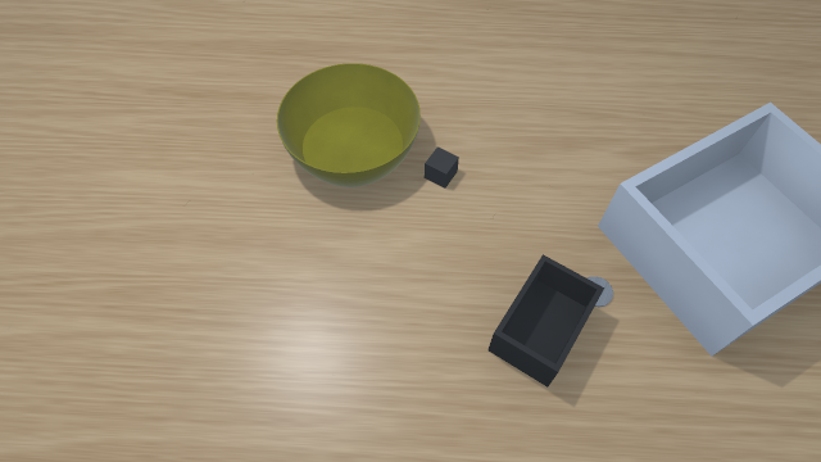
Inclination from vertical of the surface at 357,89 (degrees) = 23
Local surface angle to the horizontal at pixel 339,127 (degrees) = 0
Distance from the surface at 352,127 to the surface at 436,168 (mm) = 92
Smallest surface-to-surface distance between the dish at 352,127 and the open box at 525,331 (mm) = 132
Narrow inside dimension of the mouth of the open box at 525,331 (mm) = 40
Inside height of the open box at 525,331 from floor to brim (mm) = 31
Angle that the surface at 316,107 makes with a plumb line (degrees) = 27
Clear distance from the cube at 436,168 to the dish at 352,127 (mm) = 16
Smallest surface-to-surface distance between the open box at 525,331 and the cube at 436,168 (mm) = 104
